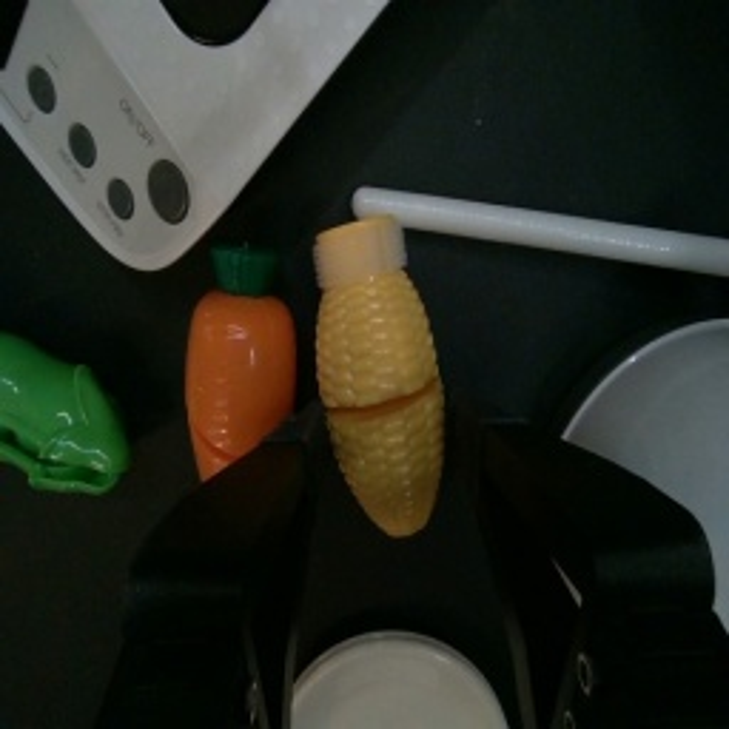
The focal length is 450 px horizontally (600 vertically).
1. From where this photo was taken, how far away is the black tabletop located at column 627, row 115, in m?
0.148 metres
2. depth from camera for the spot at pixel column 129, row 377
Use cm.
17.2 centimetres
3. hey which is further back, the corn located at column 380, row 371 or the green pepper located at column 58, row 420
the green pepper
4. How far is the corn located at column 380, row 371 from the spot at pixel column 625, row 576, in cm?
7.4 centimetres
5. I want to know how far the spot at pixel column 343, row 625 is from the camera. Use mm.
188 millimetres
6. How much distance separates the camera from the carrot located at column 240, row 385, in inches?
5.3 inches
